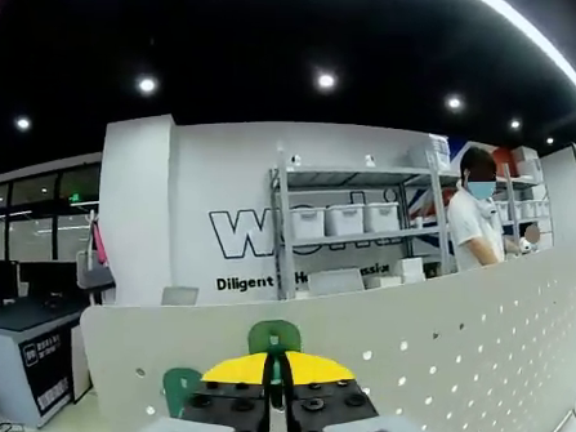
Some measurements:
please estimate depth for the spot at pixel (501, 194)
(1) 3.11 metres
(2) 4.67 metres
(1) 3.11 metres
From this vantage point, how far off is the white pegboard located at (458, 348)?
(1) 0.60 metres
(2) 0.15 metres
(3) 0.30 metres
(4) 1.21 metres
(2) 0.15 metres
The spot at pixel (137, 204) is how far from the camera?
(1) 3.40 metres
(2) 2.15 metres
(2) 2.15 metres
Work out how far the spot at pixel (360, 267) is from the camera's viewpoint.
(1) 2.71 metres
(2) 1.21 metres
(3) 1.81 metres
(1) 2.71 metres
